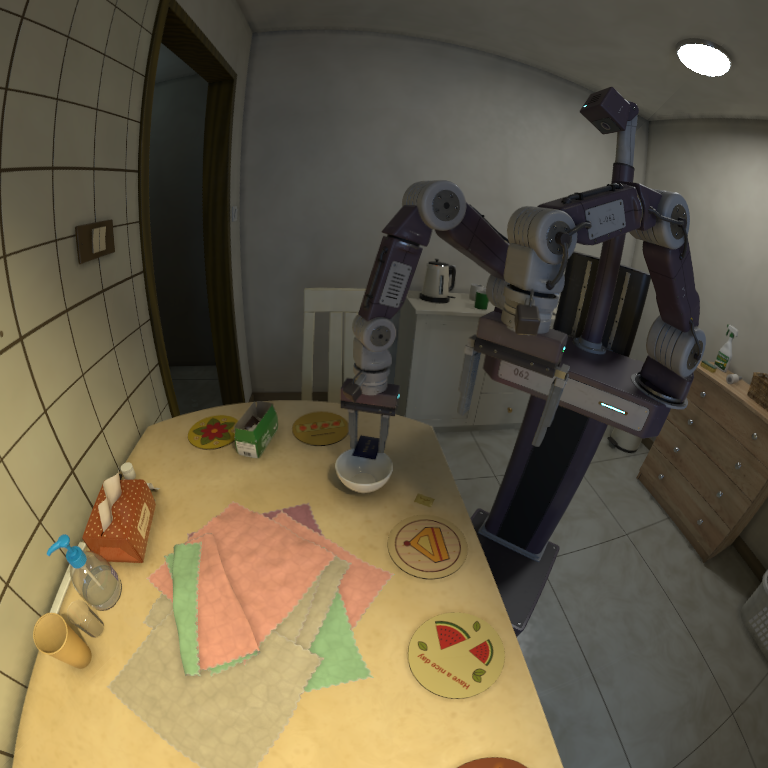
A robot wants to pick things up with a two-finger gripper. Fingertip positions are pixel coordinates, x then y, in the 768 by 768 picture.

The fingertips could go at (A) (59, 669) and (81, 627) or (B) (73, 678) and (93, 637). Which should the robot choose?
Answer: A

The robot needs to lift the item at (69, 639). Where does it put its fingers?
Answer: [[61, 668], [80, 629]]

